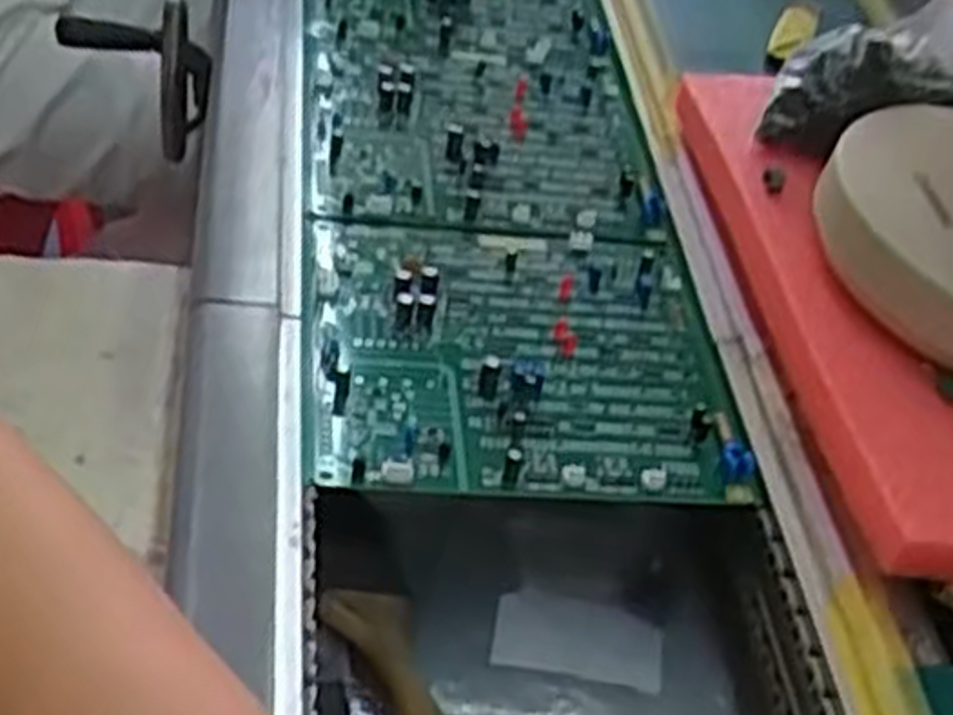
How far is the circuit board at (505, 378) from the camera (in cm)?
56.9
